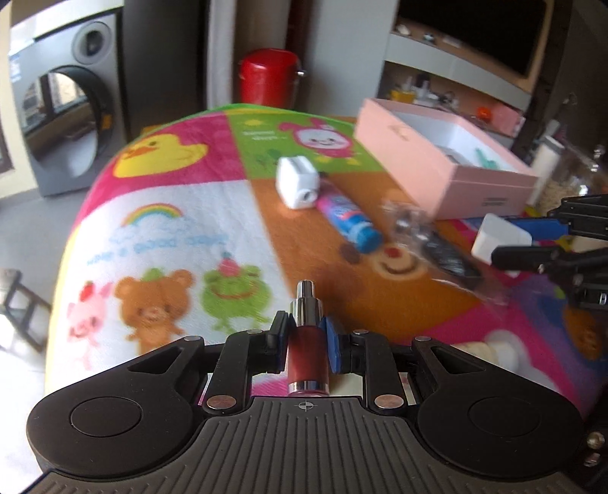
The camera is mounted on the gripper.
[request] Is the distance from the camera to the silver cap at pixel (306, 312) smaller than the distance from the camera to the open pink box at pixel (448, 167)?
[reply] yes
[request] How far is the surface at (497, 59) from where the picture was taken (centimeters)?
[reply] 156.1
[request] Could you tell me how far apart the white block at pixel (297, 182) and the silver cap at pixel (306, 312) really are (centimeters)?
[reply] 12.6
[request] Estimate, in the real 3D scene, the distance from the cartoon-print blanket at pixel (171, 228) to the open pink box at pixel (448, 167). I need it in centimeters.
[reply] 25.1
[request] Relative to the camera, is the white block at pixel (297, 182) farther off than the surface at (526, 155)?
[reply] no
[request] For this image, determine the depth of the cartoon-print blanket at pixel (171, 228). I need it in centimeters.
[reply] 21.1
